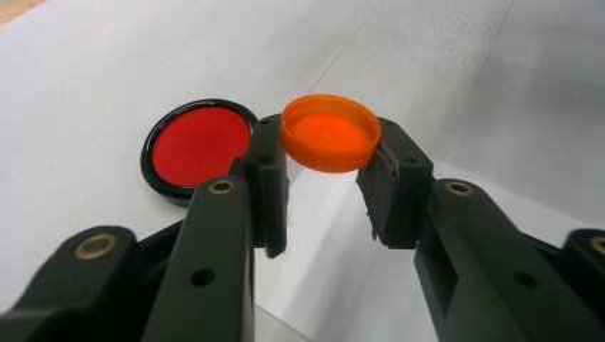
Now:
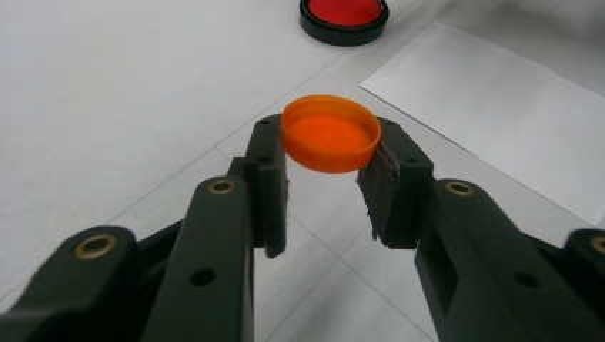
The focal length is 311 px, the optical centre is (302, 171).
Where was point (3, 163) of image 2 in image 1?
out of view
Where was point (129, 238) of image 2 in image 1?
on the gripper
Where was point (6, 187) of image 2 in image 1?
out of view
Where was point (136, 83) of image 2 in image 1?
out of view
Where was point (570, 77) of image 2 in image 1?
[519, 186]
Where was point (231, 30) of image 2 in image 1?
[57, 213]
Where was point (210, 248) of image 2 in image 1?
on the gripper
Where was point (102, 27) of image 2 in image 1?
out of view
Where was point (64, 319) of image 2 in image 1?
on the gripper
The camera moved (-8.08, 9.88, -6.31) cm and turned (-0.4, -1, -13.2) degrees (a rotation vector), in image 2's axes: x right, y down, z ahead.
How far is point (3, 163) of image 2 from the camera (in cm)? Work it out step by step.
Same point in image 1: out of view, so can't triangulate
Depth ≈ 16.5 cm
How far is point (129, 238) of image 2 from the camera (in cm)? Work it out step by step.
Same point in image 1: it moves with the camera, so can't triangulate
Depth ≈ 6.2 cm
